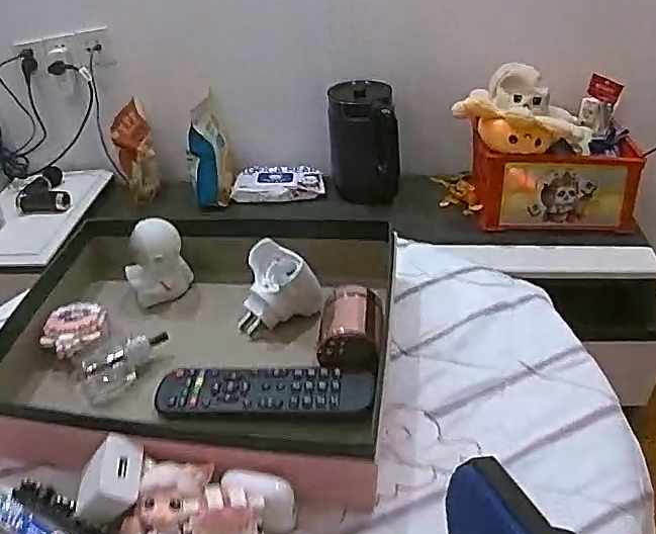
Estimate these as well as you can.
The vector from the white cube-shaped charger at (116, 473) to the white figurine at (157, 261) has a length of two hundred seventeen millimetres.
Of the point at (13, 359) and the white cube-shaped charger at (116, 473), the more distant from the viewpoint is the point at (13, 359).
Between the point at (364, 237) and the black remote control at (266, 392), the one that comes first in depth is the black remote control at (266, 392).
